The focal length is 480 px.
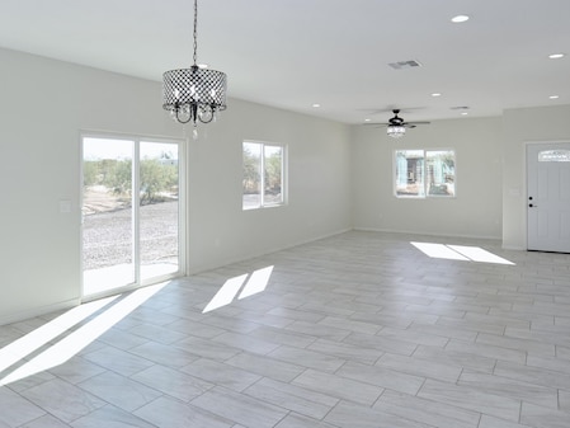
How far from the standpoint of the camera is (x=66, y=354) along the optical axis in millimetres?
3515

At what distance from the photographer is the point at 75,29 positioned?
12.1 ft

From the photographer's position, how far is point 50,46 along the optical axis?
13.5ft

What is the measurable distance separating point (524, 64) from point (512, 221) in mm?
4168

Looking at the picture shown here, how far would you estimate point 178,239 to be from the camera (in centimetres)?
629

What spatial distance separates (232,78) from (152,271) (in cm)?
257

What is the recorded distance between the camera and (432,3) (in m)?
3.32

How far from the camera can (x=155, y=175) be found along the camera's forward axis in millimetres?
5870

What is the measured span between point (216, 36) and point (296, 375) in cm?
274

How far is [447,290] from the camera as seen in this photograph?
5.68 metres

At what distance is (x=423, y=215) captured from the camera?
10.7m

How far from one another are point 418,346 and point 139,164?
12.1 ft

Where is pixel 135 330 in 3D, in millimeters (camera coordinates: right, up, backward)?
(-1318, -1027, -4105)

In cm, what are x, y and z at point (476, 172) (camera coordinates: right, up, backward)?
(395, 87, -1014)

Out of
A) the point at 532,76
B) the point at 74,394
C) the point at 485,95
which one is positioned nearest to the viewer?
the point at 74,394

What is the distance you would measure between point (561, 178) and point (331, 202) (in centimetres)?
422

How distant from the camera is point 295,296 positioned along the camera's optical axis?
535cm

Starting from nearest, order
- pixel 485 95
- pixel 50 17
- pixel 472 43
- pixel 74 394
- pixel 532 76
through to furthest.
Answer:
pixel 74 394 < pixel 50 17 < pixel 472 43 < pixel 532 76 < pixel 485 95

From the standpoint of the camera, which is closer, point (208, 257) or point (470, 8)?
point (470, 8)

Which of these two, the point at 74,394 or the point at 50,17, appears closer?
the point at 74,394

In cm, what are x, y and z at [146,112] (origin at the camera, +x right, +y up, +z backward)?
(-165, 121, -558)

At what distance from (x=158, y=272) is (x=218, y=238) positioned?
4.06 feet

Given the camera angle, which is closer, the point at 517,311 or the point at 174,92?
the point at 174,92
